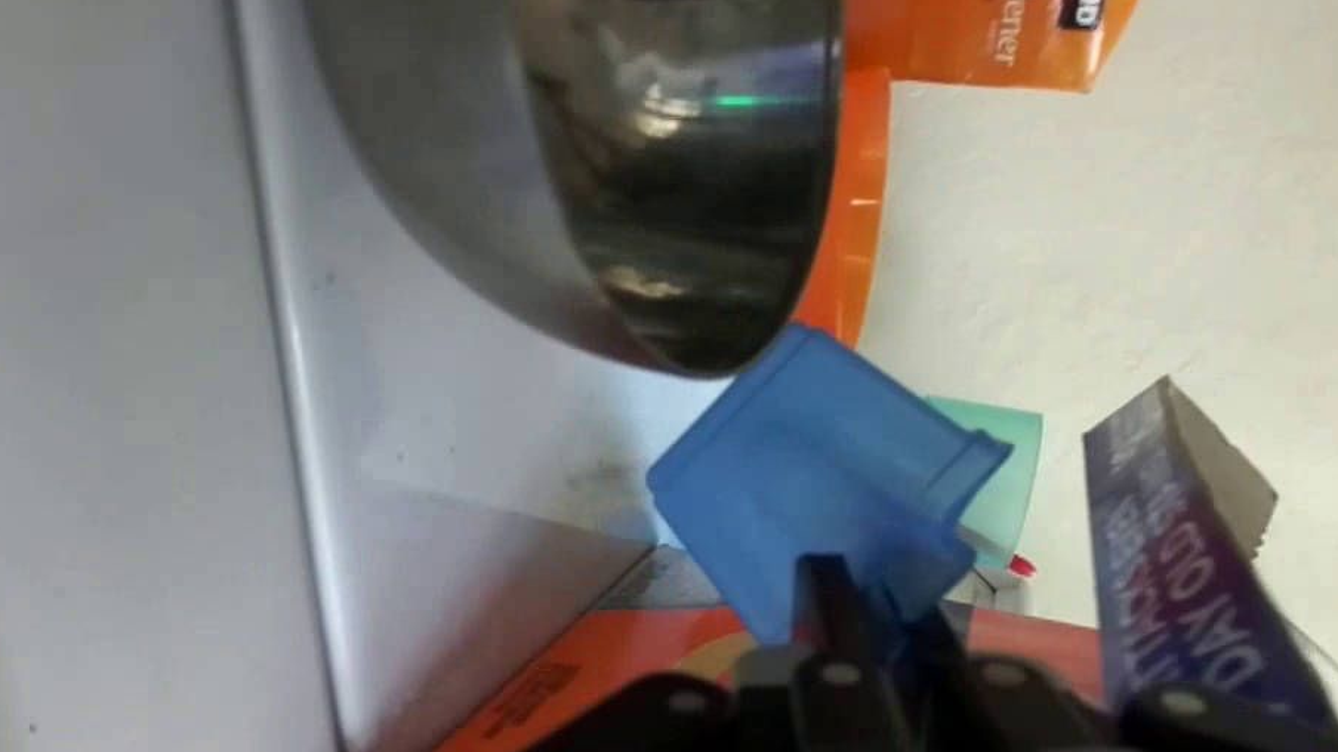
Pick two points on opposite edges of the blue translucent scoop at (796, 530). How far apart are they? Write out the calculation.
True size ≈ 4.8 cm
Endpoints: (726, 601), (925, 402)
Apparent size = √((925 - 726)² + (601 - 402)²) = 281 px
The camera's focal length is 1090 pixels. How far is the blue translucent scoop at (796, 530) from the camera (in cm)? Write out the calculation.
Depth = focal length · true size / apparent size = 1090 · 4.8 / 281 = 18.6 cm
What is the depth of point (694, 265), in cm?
20.1
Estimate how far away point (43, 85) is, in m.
0.13
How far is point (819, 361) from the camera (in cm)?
19.7
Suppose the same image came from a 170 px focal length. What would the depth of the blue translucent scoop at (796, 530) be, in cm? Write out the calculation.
Depth = focal length · true size / apparent size = 170 · 4.8 / 281 = 2.9 cm
